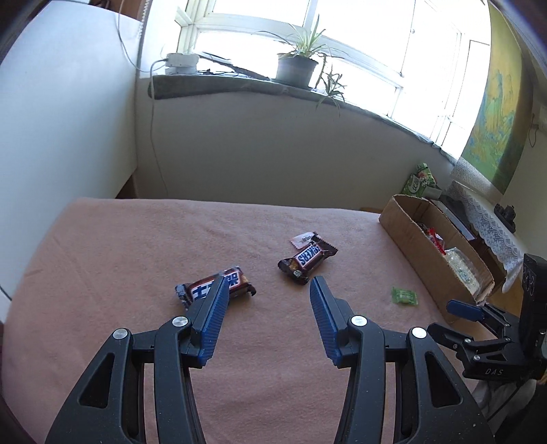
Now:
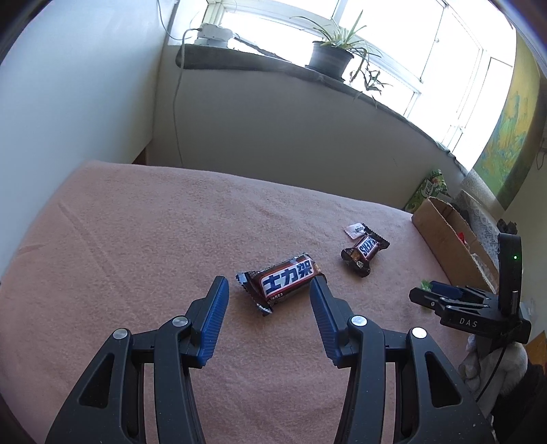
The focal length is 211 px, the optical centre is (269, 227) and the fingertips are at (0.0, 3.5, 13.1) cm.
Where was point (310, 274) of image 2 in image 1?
[236, 285]
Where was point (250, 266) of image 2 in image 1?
[190, 279]
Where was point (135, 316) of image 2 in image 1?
[104, 319]
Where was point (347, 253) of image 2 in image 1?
[285, 263]
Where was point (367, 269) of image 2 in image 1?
[305, 278]
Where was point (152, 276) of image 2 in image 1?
[118, 288]
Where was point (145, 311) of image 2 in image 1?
[112, 314]
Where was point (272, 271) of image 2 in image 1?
[200, 282]
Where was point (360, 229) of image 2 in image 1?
[308, 238]
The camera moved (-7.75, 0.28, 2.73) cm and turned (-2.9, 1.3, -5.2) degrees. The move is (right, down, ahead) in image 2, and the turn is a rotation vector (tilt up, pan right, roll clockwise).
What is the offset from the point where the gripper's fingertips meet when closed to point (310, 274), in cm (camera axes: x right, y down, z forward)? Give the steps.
Same point in image 1: (236, 285)
Lens distortion: small
With the camera's turn undone = (236, 285) rotated by (2.9, -1.3, 5.2) degrees = (227, 270)
Disparity in x = 227 - 310 = -83 px
Pixels from centre = 227 - 269 = -42 px
Depth = (focal length * move right - pixels from centre * move ahead) / disparity = (211 * (-7.75) - (-42) * 2.73) / (-83) = (-1635.25 - (-114.66)) / (-83) = -1520.59 / (-83) = 18.3 cm
Right of the camera ≈ 3.6 cm
Down from the camera ≈ 4.3 cm
From the fingertips = (right, down, depth) - fingertips = (3.6, 4.3, 18.3) - (0.0, 3.5, 13.1) = (3.6, 0.8, 5.2) cm
Between the fingers? no
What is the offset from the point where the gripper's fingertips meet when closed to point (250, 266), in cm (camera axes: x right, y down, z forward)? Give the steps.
Same point in image 1: (190, 279)
Lens distortion: too large to triangulate
Depth ≈ 18.7 cm
Right of the camera = (x - centre x) * depth / focal length = (250 - 269) * 18.7 / 211 = -1.7 cm
Down from the camera = (y - centre y) * depth / focal length = (266 - 227) * 18.7 / 211 = 3.5 cm
From the fingertips = (right, down, depth) - fingertips = (-1.7, 3.5, 18.7) - (0.0, 3.5, 13.1) = (-1.7, 0.0, 5.6) cm
Between the fingers? no
